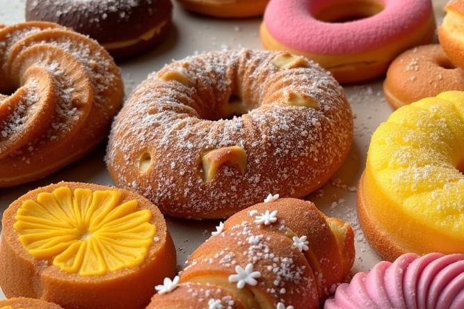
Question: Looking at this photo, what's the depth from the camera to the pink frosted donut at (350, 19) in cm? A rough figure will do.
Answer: About 60 cm

